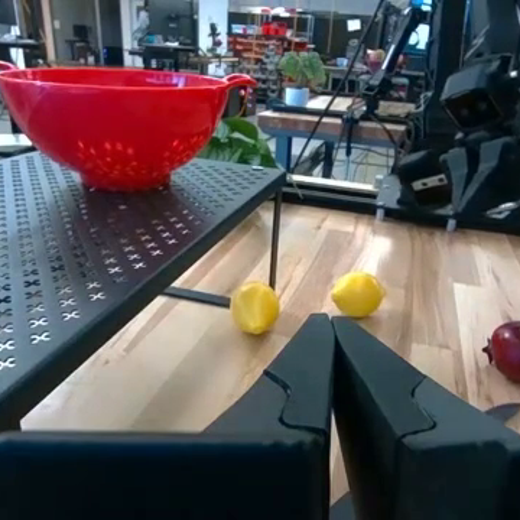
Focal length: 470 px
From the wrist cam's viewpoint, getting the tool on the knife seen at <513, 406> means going down.
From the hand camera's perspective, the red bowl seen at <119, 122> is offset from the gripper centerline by 40 mm up.
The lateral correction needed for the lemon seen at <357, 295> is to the right.
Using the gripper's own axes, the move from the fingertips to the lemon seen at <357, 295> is 56 mm right, 127 mm down and 317 mm forward.
